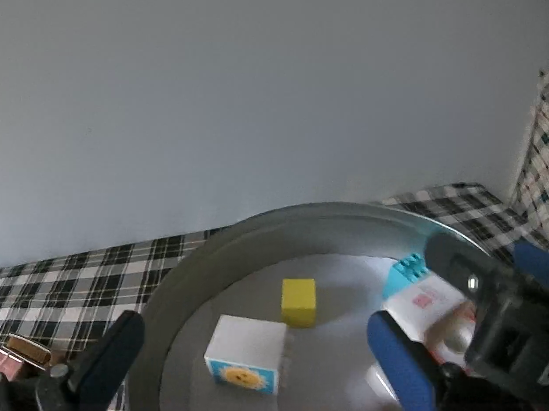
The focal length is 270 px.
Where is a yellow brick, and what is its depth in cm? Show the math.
Position in the image: (298, 292)
Endpoints: (281, 302), (316, 302)
Apparent span = 316 - 281 = 35 px
Physical span: about 2.5 cm
Depth = focal length * physical span / apparent span = 270 * 2.5 / 35 = 19.3 cm
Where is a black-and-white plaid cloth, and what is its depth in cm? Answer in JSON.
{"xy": [60, 301], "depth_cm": 25.3}
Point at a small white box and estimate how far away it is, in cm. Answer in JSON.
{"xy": [244, 353], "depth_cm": 12.6}
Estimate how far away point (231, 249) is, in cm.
22.1
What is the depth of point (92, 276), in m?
0.288
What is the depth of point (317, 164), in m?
0.324
